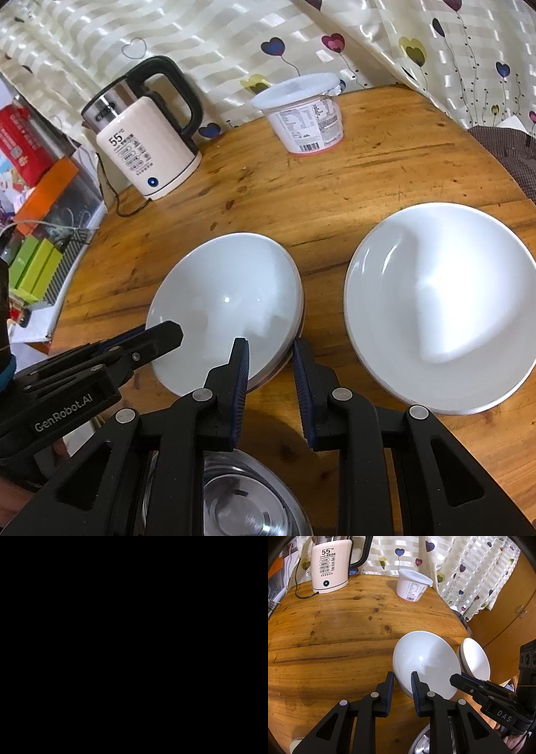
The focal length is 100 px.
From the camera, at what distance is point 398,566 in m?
0.410

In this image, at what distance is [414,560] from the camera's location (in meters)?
0.391

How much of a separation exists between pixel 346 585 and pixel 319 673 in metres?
0.311

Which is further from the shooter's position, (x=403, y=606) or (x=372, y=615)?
(x=403, y=606)

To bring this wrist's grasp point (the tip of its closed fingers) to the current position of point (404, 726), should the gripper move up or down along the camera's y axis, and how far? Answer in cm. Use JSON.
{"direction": "down", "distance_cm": 9.0}

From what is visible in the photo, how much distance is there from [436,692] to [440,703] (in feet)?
0.274

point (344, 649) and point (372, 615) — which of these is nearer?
point (344, 649)

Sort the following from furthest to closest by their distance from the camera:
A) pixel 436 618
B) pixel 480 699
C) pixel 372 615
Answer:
pixel 436 618, pixel 372 615, pixel 480 699

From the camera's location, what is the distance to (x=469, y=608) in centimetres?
72.5

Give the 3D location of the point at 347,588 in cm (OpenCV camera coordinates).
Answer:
(-18.1, -20.3, 27.0)

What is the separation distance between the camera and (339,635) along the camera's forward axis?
17.9cm

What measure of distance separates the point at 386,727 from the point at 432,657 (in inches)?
5.59

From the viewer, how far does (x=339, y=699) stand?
123 mm

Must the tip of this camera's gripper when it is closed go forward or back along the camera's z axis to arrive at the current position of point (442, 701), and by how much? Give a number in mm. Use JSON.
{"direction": "back", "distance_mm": 63}

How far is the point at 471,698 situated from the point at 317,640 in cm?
37.6

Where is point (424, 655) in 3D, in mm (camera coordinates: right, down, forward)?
(40, 11, 175)

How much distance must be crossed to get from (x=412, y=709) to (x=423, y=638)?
0.396ft

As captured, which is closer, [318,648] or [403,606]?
[318,648]

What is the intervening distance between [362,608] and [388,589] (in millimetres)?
152

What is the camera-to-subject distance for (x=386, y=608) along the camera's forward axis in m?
0.260

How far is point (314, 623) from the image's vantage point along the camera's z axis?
6.67 inches

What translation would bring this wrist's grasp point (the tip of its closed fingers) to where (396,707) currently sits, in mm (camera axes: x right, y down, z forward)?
(-8, 60, 15)

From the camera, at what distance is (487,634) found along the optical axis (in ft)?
2.274

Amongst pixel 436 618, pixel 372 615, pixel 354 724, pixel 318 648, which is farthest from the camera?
pixel 436 618

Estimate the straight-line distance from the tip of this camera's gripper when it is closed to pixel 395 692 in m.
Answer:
0.048

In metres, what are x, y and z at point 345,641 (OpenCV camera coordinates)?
(-0.107, -0.014, 0.177)

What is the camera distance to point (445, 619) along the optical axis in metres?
0.333
